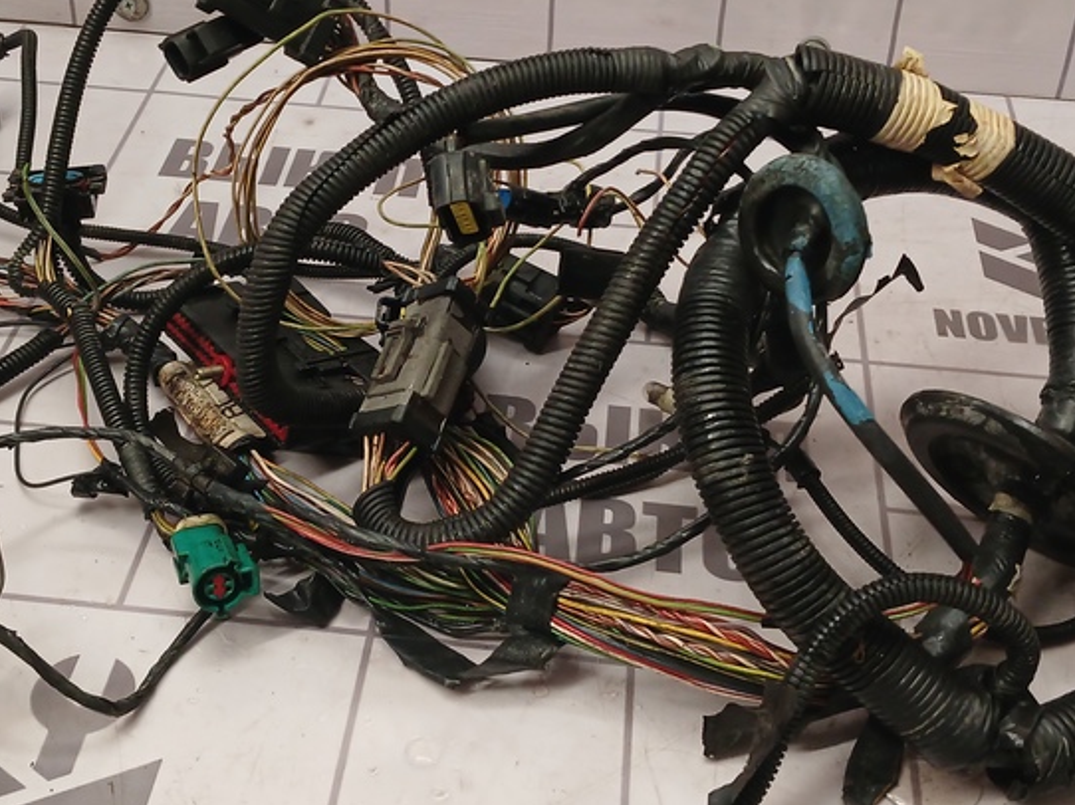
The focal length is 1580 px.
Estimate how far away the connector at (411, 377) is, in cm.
66.8
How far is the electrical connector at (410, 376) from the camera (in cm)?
66.8
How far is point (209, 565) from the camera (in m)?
0.584
